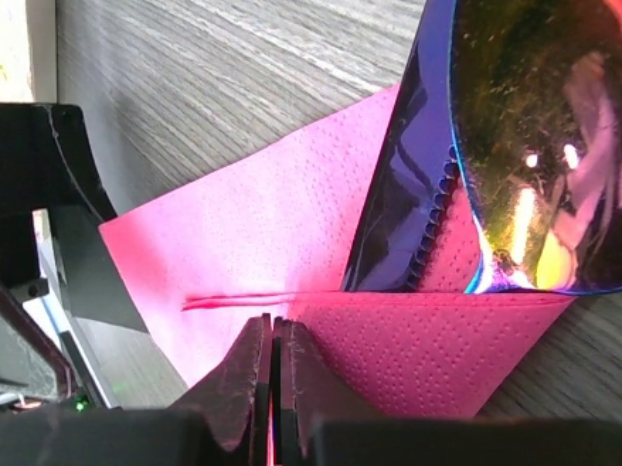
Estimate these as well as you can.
Tell me which of the spot at (2,199) and the spot at (384,77) sits nearer to the lens.
Closer: the spot at (384,77)

Compute the depth of the spot at (122,80) in camera coordinates.
9.0 inches, roughly.

farther from camera: the spot at (318,354) than the spot at (261,53)? Write 1 for yes and 0 for no.
0

depth of the spot at (335,123)
About 4.7 inches from the camera.

Depth estimate for the spot at (285,340), please.
Roughly 5.0 inches from the viewpoint.

Straight-line distance, the spot at (318,354) to the spot at (335,123)?
1.9 inches

Estimate the real-world distance between the spot at (285,340) and the spot at (261,53).
roughly 2.8 inches

